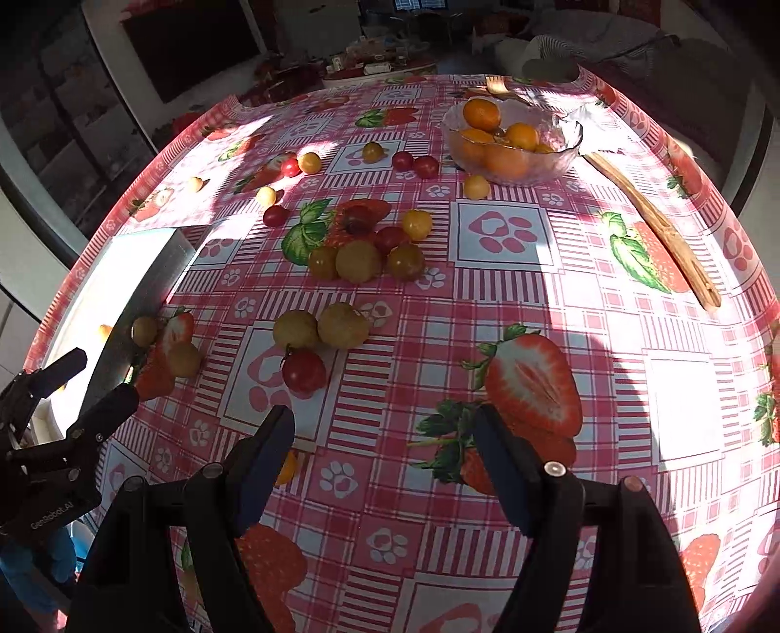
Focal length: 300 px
> Which direction, left or right from the camera's perspective, does the brown fruit at (x=359, y=260) travel if someone pushes it directly toward the shiny orange fruit at (x=480, y=113)?
Right
> Suppose this picture is shown in a mirrored, selfie-style preview. Does the shiny orange fruit at (x=480, y=113) appear on the right or left side of the brown fruit at (x=359, y=260)?
Left
